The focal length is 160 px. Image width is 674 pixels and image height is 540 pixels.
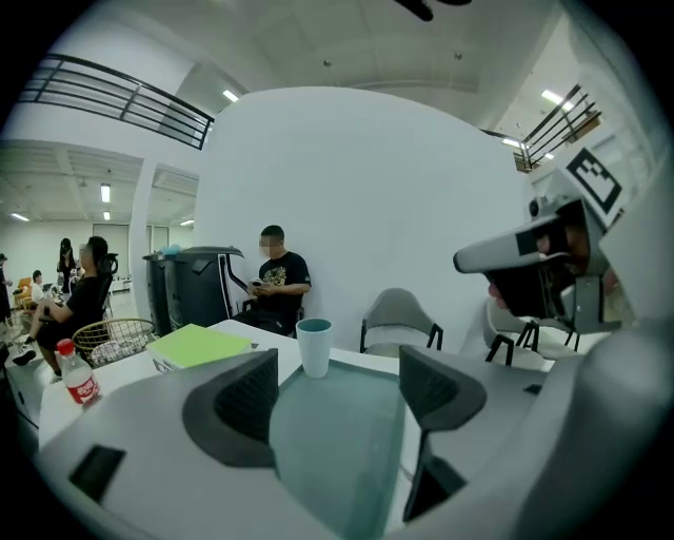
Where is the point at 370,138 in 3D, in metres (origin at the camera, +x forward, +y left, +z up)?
(1.116, -0.275, 1.126)

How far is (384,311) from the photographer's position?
1114 mm

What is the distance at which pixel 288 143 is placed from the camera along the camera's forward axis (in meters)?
1.356

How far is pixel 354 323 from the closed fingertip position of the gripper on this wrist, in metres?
1.258

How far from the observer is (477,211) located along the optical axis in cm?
93.1

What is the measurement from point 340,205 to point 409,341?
125.2 centimetres

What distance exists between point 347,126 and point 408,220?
3.458 feet

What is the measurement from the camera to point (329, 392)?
10.96 inches

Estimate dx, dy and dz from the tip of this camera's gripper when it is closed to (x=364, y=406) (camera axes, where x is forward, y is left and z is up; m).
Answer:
(0.135, -0.043, -0.205)

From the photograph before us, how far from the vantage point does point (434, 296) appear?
1093 millimetres

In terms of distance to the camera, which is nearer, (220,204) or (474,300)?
(474,300)

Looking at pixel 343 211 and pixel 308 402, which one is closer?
pixel 308 402

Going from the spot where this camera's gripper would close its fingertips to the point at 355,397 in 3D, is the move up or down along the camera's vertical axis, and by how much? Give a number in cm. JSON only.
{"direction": "down", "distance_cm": 20.0}

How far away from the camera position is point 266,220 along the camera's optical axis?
4.877ft

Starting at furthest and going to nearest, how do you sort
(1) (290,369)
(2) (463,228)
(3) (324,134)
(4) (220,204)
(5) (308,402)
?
(4) (220,204), (3) (324,134), (2) (463,228), (1) (290,369), (5) (308,402)

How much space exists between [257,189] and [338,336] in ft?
5.636

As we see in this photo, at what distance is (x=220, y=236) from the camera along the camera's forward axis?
5.711 feet

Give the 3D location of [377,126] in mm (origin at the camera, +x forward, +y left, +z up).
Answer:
(1082, -345, 1259)

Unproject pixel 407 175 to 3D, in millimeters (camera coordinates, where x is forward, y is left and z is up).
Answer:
(1068, -535, 735)

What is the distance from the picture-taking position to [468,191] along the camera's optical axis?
3.073 ft

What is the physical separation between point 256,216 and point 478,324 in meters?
2.286

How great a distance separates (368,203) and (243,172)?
1.551 m

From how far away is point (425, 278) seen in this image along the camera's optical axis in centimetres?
110.3

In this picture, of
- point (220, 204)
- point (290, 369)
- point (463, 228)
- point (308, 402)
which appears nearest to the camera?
point (308, 402)

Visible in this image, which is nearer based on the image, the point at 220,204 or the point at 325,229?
the point at 325,229

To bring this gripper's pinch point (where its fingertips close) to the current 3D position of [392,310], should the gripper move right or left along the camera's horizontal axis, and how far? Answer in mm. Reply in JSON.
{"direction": "right", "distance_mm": 394}

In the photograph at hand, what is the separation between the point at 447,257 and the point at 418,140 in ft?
3.209
